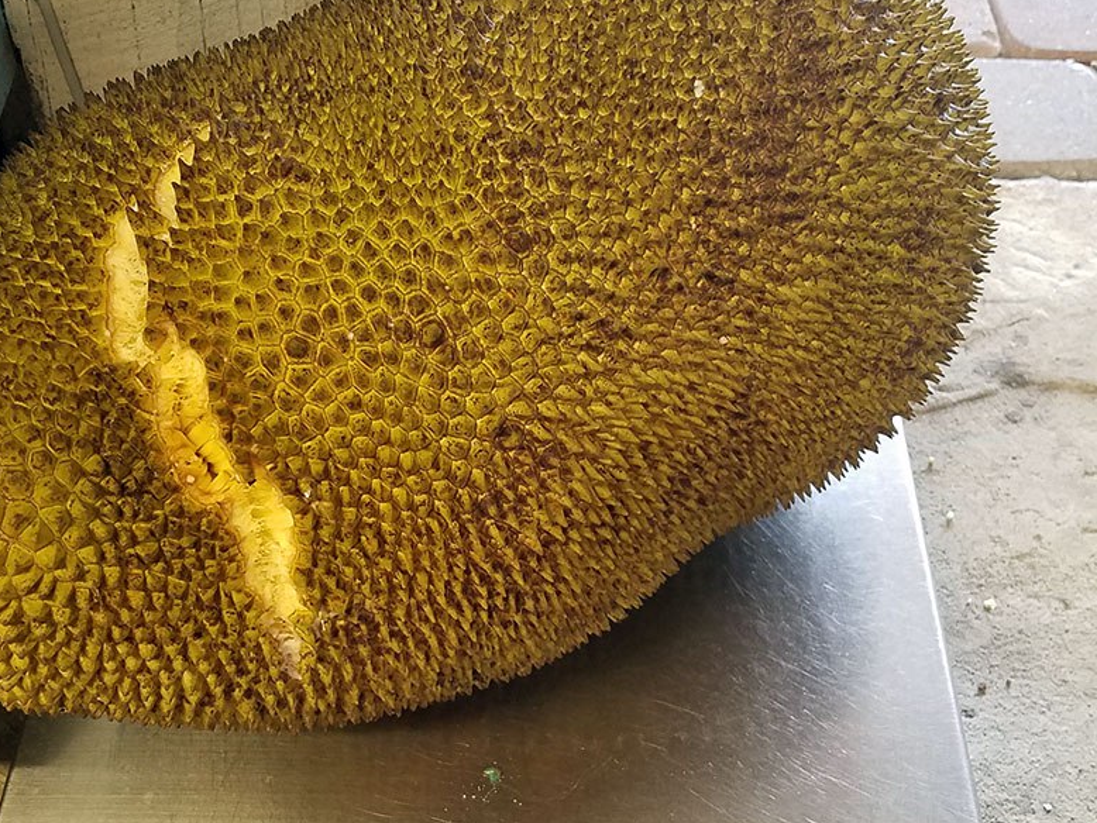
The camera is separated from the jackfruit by 25 inches.
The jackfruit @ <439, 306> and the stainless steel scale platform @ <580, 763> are 7 inches apart.
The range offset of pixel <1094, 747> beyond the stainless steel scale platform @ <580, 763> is 4 inches.
